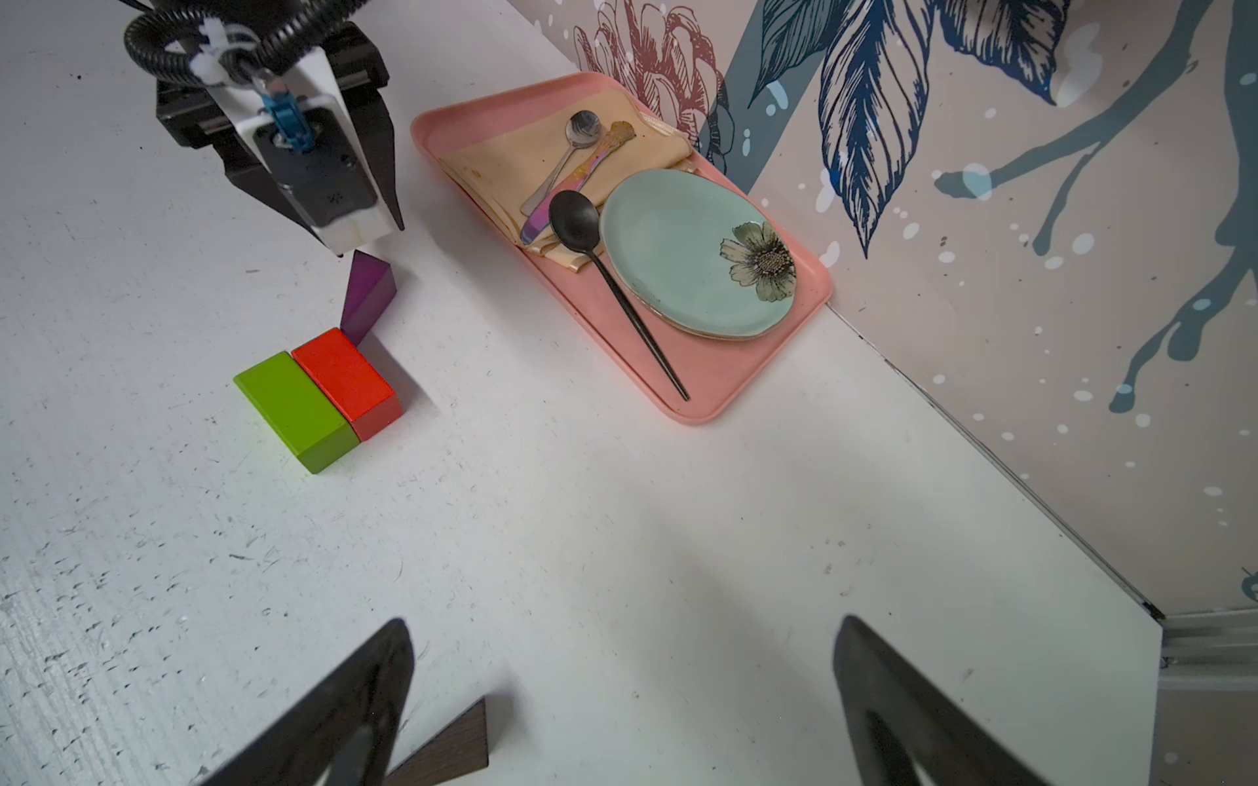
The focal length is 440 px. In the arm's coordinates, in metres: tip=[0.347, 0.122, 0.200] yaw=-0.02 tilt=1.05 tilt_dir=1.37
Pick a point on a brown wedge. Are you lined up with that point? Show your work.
Brown wedge: pixel (449, 745)
Spot straight below the gripper: (527, 666)
Offset right in the picture ≈ -0.035 m
Offset up in the picture ≈ -0.031 m
Picture right, in the arm's axes = (cos(yaw), sin(yaw)) = (cos(-0.02), sin(-0.02)) = (1.000, -0.020)
Picture up, in the arm's axes = (-sin(yaw), cos(yaw)) = (0.020, 1.000)
Move = offset right × picture right + offset up × picture up = -0.035 × (1.000, -0.020) + (-0.031) × (0.020, 1.000) = (-0.036, -0.030) m
Goal = tip + move = (0.347, 0.122) + (-0.036, -0.030) = (0.311, 0.092) m
Distance to move = √((-0.036)² + (-0.030)²) = 0.047 m
Lined up (within 0.02 m)? 0.047 ≥ 0.02, so no
